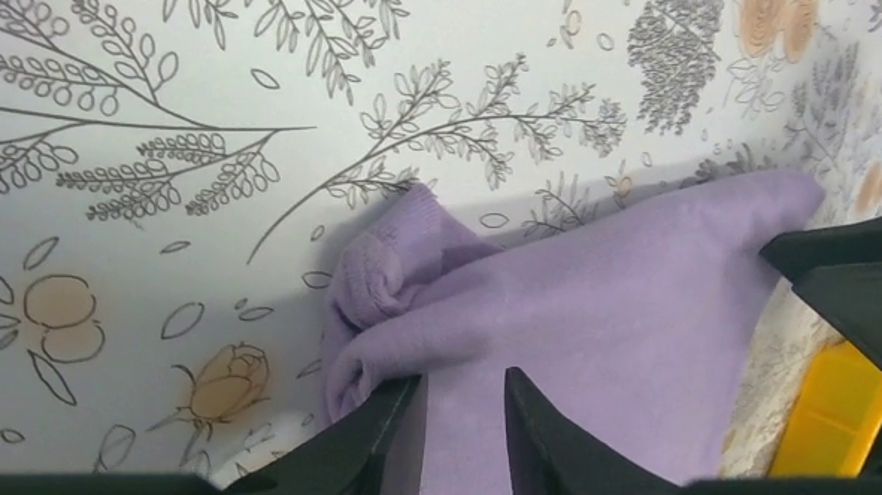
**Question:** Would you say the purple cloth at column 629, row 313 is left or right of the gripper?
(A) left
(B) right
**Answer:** (B) right

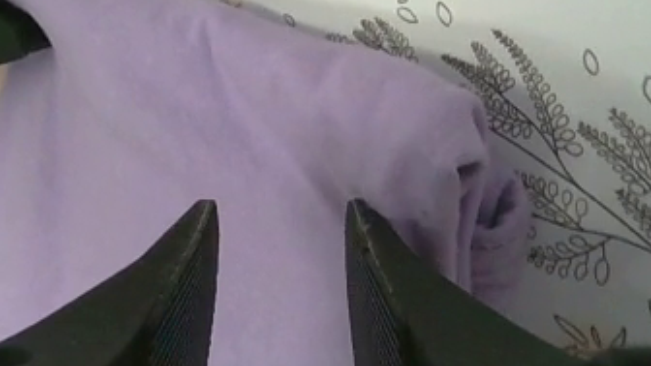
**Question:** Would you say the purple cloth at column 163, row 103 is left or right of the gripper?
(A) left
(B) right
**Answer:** (A) left

